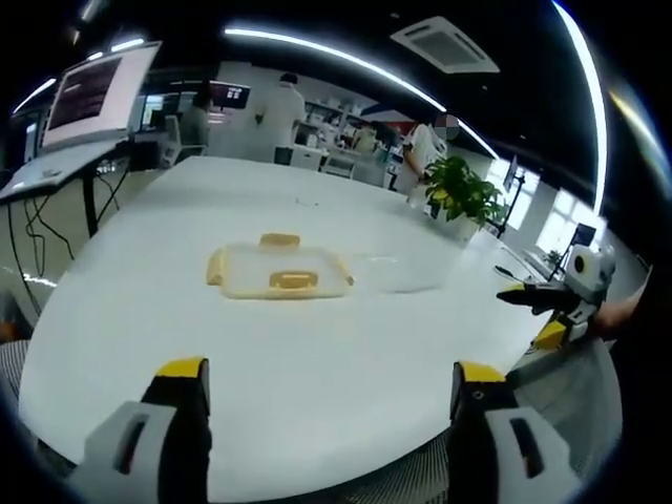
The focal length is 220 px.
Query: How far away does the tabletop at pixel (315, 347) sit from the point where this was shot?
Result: About 0.221 meters.
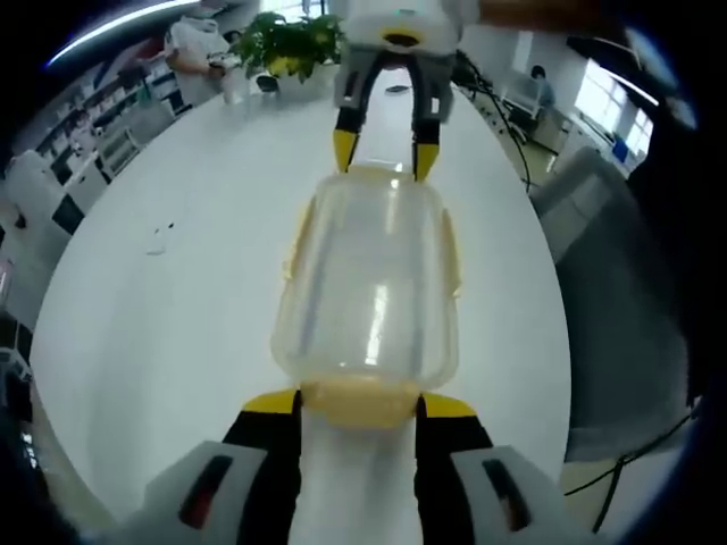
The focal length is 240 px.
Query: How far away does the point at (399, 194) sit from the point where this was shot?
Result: About 0.225 meters.
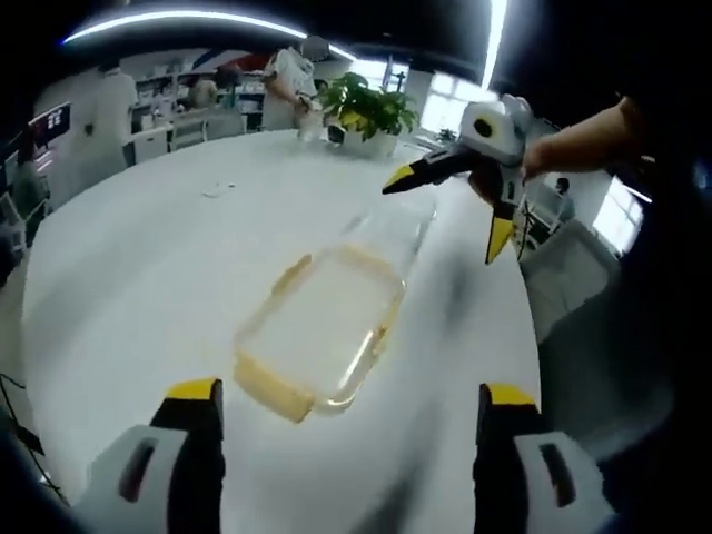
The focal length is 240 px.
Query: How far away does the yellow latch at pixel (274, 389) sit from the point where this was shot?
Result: About 0.148 meters.
